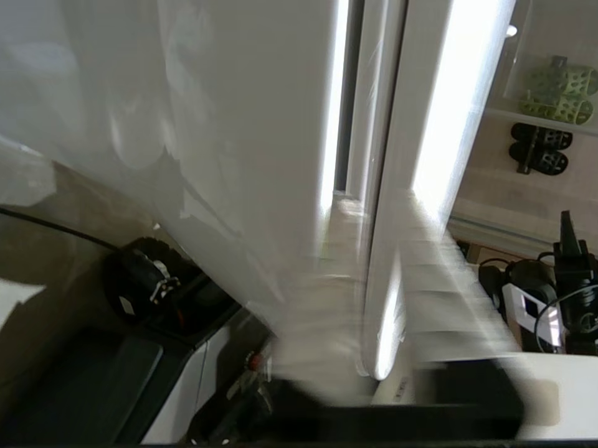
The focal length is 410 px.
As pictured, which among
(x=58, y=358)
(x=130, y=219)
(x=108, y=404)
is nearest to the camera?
(x=108, y=404)

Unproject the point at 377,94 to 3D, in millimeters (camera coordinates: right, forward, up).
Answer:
(30, 148, 48)

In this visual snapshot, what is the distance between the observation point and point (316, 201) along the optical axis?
0.591 ft

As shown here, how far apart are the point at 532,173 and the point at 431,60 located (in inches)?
67.10

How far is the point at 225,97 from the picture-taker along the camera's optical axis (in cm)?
18.1

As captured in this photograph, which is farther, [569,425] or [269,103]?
[569,425]

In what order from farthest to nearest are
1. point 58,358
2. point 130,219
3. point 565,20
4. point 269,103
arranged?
point 565,20
point 130,219
point 58,358
point 269,103

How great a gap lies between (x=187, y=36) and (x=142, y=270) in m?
0.372

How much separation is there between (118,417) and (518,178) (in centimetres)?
165.3

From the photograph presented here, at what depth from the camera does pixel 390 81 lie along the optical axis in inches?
5.69

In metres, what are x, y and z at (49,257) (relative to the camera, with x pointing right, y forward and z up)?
(-0.310, 0.537, -0.043)

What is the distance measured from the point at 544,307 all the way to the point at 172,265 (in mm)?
580

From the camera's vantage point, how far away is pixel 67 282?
1.851ft

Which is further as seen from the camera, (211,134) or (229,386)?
(229,386)

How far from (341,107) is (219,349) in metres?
0.380

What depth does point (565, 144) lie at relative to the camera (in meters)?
1.480

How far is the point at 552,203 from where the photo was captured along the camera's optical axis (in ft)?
5.139

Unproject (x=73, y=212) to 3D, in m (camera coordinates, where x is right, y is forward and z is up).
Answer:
(-0.295, 0.564, 0.015)

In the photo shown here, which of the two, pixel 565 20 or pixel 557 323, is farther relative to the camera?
pixel 565 20

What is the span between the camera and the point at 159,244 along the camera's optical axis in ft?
1.969

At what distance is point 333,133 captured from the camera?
15.8 centimetres

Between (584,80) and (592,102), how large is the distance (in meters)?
0.088

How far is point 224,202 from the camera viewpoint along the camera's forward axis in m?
0.223
